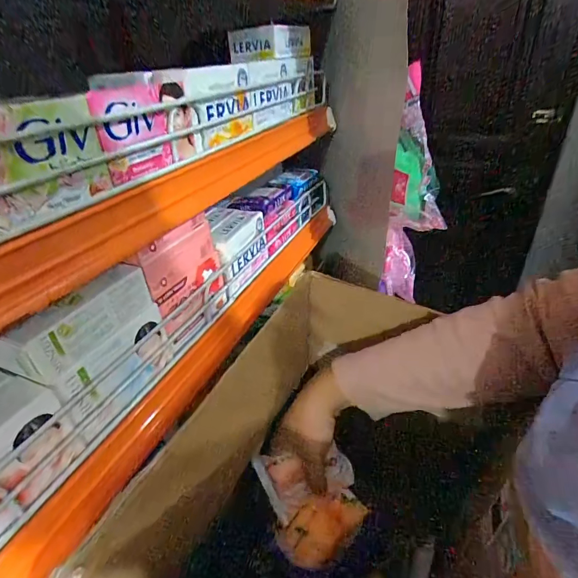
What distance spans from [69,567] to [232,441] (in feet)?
0.56

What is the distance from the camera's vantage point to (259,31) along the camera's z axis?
0.40 metres

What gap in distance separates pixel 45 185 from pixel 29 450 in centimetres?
15.2

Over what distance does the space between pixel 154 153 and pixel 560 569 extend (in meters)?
0.33

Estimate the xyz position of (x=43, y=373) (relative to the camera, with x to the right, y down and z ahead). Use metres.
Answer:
(-0.145, 0.050, 0.217)

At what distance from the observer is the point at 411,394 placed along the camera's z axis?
1.169 feet

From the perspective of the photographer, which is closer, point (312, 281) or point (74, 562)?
point (74, 562)

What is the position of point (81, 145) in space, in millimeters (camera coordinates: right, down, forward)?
(-117, -81, 206)

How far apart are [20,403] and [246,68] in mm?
321

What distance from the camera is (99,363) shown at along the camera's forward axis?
251 mm

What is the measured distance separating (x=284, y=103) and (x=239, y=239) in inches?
6.69

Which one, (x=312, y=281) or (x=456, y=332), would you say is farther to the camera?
(x=312, y=281)

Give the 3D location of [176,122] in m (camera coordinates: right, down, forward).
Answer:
(-0.084, -0.125, 0.274)

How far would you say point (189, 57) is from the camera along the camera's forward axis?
0.43 m

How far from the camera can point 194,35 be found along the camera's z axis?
400 millimetres

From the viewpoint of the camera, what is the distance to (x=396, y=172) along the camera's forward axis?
0.43 metres

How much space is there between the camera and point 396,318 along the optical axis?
41.3 cm

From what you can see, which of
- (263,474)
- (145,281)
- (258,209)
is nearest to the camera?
(145,281)

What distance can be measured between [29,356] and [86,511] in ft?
0.39

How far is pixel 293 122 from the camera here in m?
0.44

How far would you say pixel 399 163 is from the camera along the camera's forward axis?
433 mm

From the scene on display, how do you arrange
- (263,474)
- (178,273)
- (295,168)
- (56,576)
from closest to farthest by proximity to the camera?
(56,576) < (178,273) < (263,474) < (295,168)

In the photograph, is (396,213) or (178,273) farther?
(396,213)
